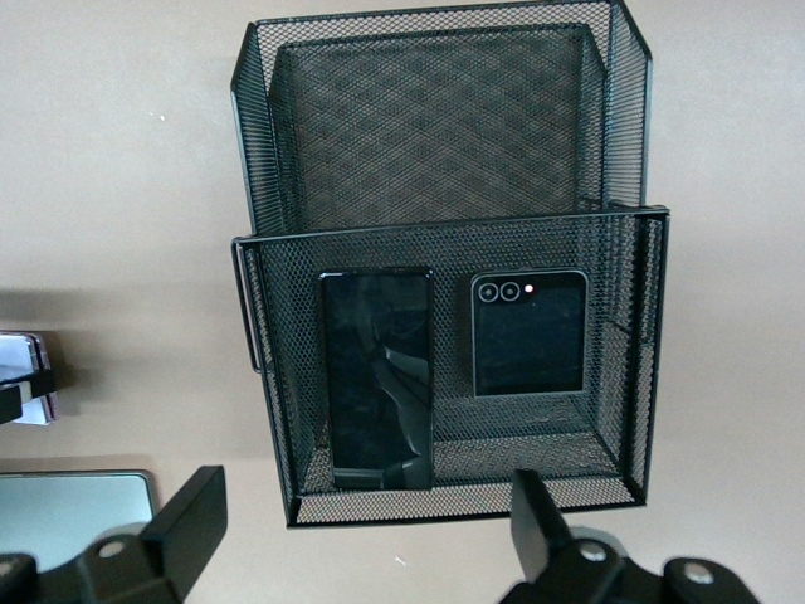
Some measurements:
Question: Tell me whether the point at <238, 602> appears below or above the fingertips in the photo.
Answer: In the photo, the point at <238, 602> is below the fingertips.

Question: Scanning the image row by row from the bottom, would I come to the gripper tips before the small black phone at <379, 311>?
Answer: Yes.

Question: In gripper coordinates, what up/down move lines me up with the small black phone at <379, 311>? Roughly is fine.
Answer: You'd move 4 centimetres up.

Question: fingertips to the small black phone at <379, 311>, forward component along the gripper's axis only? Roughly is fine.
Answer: That'd be 15 centimetres.

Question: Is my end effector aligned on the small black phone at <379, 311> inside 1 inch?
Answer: No.

